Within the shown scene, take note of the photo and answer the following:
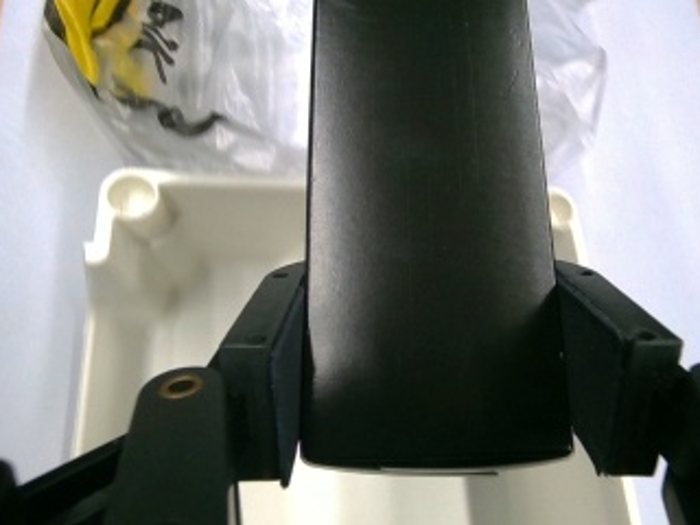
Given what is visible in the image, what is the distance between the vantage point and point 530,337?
0.085 meters

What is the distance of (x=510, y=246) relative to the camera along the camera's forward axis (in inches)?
3.52

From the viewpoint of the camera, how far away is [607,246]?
30.3 cm

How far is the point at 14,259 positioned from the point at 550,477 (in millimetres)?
274

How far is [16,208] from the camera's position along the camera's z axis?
24.5 centimetres

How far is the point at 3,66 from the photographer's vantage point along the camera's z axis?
0.264 m

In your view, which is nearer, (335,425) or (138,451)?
(138,451)

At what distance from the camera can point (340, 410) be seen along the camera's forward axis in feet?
0.277

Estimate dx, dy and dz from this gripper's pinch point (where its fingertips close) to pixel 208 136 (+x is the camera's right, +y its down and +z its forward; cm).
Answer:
(-7.4, -5.9, 8.3)

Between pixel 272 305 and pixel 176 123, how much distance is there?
0.454 feet

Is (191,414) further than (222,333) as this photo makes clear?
No

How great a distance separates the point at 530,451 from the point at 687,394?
28 millimetres

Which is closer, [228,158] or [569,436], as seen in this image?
[569,436]

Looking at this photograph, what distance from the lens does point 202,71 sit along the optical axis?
0.262m

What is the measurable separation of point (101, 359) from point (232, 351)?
0.169m

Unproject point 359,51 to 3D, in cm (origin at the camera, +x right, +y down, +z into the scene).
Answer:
(0.2, -4.6, 10.4)

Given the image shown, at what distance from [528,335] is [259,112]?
0.227 meters

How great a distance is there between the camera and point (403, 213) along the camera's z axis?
93mm

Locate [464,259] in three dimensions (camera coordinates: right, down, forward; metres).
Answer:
(0.022, -0.001, 0.089)

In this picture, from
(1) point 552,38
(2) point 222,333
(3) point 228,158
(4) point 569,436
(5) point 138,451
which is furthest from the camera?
(1) point 552,38

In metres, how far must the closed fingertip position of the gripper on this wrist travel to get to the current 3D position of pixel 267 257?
0.151

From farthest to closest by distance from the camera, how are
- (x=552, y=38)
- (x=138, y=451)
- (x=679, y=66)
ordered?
(x=679, y=66)
(x=552, y=38)
(x=138, y=451)

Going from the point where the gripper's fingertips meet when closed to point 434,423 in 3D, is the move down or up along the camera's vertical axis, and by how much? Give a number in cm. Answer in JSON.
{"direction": "down", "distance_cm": 2.0}

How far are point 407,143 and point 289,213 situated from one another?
116 mm

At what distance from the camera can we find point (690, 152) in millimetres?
339

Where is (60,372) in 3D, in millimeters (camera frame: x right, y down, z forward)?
(-133, 51, 228)

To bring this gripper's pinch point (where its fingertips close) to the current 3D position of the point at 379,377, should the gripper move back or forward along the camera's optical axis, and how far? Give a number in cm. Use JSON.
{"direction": "back", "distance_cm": 2.6}
